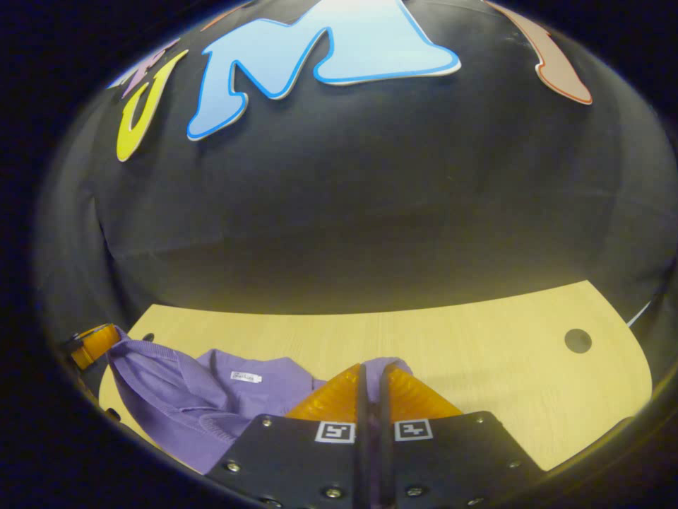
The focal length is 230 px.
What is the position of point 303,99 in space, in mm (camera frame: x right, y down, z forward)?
(-48, -196, 196)

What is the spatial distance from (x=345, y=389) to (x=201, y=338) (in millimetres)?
395

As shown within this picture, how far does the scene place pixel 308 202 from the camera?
0.866 ft

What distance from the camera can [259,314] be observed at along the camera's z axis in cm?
39.7

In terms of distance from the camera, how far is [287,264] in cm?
32.2

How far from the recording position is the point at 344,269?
0.307 m

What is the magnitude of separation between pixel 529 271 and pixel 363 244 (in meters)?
0.261

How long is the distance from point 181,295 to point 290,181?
42.8 centimetres

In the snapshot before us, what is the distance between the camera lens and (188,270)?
0.387 meters

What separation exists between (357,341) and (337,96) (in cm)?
34.8

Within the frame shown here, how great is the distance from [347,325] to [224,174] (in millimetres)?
307

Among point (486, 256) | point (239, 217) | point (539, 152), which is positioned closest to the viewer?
point (539, 152)

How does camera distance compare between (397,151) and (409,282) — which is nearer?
(397,151)

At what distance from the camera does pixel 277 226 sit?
29.1 cm

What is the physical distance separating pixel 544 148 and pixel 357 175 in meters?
0.243

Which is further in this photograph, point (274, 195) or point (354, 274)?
point (354, 274)

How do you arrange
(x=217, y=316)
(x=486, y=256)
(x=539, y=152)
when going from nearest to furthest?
(x=539, y=152) → (x=486, y=256) → (x=217, y=316)

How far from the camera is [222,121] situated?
0.751ft

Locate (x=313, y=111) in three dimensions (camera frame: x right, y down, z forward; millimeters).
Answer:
(-35, -178, 203)

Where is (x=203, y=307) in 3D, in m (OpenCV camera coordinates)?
(-0.312, 0.129, 0.437)

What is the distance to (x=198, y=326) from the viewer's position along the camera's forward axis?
0.394 m

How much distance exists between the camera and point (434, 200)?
23.3 centimetres

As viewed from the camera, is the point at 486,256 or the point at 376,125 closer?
the point at 376,125
